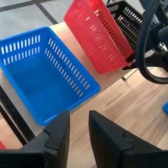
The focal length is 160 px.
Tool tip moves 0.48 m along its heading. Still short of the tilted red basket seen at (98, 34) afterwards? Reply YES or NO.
NO.
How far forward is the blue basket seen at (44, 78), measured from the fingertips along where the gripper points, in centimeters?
19.5
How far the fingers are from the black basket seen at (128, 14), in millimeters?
412
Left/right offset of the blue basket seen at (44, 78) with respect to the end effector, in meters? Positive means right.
-0.055
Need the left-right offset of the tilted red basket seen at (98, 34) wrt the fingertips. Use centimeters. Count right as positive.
+4.7
